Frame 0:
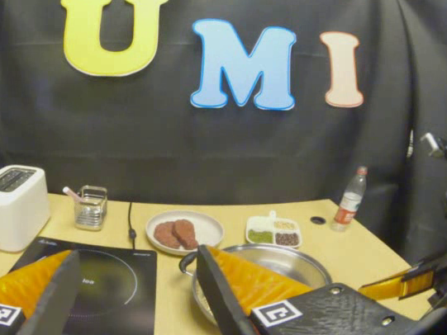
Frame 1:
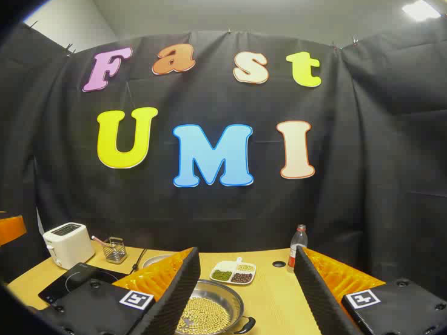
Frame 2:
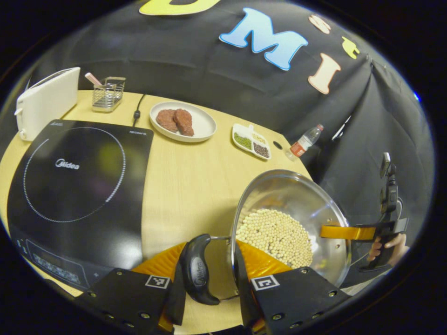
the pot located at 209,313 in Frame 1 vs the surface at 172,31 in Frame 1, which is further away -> the surface at 172,31 in Frame 1
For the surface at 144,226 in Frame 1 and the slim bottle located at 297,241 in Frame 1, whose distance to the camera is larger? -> the surface at 144,226 in Frame 1
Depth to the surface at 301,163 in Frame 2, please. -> approximately 722mm
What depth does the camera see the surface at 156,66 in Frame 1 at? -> approximately 811mm
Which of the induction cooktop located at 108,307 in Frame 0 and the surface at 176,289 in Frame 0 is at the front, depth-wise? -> the induction cooktop located at 108,307 in Frame 0
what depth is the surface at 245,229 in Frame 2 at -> approximately 196mm
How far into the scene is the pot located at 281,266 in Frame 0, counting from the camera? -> approximately 606mm
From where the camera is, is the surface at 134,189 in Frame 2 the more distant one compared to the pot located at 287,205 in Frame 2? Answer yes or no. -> no
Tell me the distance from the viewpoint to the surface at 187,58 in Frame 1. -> approximately 815mm
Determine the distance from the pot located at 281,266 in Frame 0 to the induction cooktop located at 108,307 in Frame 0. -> approximately 403mm
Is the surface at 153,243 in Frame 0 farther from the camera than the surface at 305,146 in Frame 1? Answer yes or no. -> no
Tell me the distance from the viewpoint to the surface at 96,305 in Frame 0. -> approximately 369mm
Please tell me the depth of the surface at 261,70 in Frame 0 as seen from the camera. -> approximately 845mm
